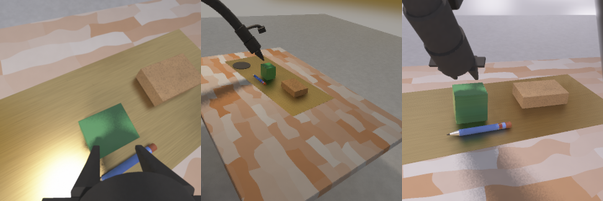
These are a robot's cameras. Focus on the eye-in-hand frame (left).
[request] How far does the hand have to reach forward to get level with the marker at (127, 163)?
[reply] 0.059 meters along the approach axis.
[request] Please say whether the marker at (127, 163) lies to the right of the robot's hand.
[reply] yes
